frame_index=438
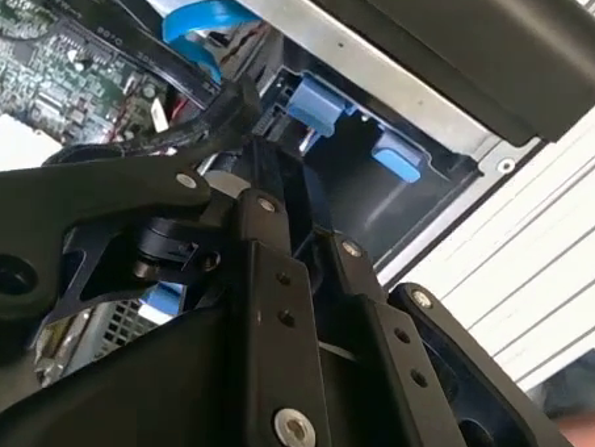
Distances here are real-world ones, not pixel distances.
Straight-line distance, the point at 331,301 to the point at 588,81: 9.4 cm.
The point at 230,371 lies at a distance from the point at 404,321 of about 4.0 cm.
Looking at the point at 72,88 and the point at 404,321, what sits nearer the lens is the point at 404,321.
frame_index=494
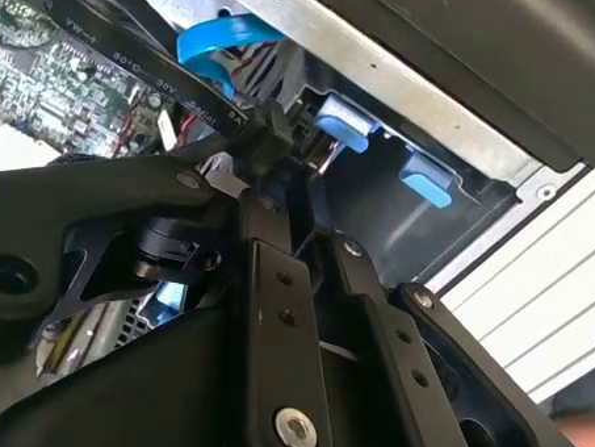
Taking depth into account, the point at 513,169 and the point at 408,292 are 5.0 cm apart.
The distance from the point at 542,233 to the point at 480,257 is 22.2 cm.
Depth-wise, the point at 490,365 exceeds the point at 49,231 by 3.3 cm.
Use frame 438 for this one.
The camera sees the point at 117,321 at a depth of 26.7 cm.
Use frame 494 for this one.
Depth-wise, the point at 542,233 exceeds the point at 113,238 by 25.6 cm.
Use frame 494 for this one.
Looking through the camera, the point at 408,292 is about 12.1 cm away.
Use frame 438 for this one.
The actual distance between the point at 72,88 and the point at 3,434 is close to 28.2 cm.
